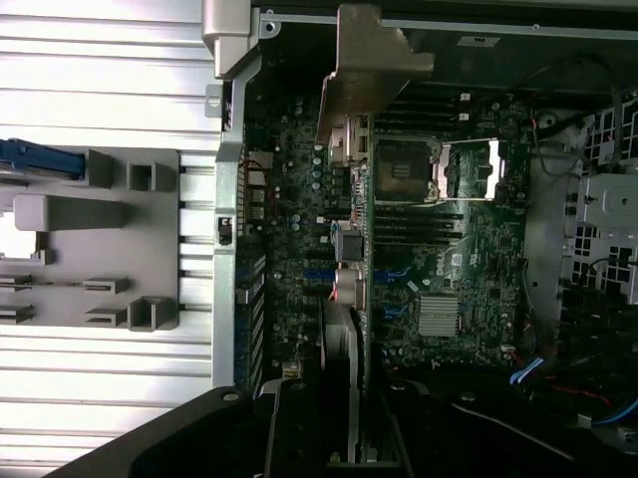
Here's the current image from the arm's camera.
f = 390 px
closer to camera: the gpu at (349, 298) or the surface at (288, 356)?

the gpu at (349, 298)

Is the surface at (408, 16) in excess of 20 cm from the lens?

yes

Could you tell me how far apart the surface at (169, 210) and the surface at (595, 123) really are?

47.7 cm

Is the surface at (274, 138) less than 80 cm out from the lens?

yes

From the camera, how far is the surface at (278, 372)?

44.1 cm

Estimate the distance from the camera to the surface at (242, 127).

29.2 cm

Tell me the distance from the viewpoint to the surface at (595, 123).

41.8 cm

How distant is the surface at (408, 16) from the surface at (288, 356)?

34.6 cm

